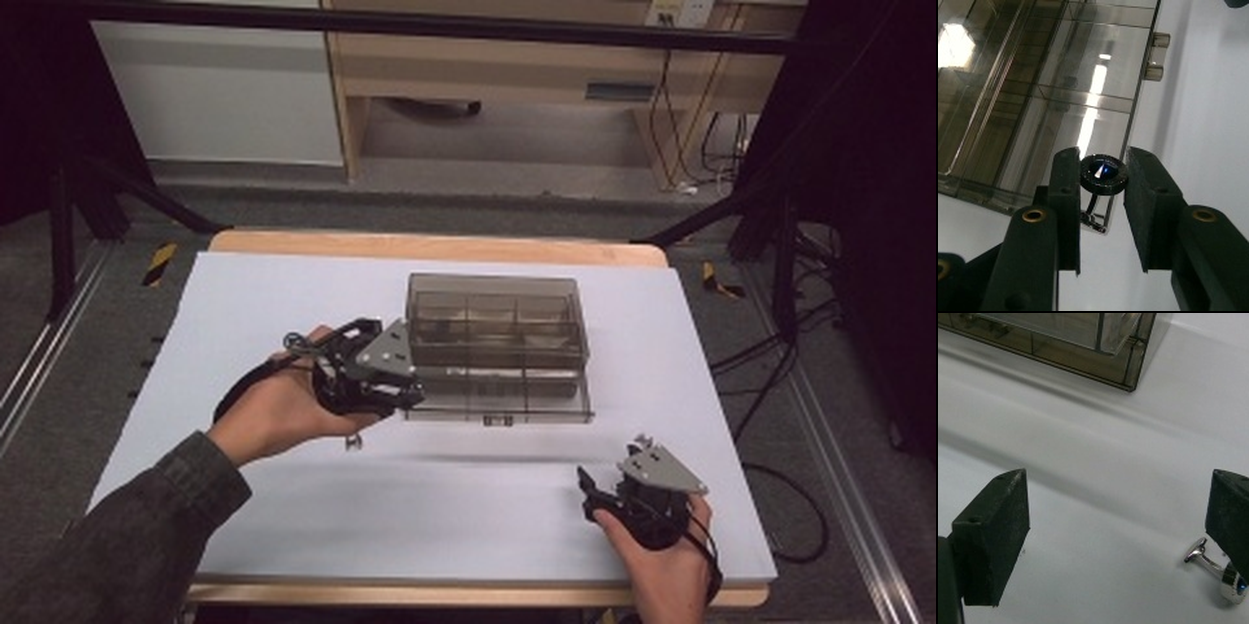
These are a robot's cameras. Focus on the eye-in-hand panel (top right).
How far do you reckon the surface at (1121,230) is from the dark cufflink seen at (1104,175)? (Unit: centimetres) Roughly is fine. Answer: about 14 centimeters
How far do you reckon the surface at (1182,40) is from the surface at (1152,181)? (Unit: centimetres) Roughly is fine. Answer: about 24 centimeters
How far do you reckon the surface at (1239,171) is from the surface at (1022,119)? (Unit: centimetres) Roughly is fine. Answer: about 17 centimeters
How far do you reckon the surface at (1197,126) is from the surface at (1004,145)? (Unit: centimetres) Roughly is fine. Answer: about 16 centimeters
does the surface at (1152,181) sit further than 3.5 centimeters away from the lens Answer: yep
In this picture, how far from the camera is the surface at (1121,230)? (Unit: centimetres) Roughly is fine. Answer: about 23 centimeters
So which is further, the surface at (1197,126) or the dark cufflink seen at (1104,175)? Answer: the surface at (1197,126)
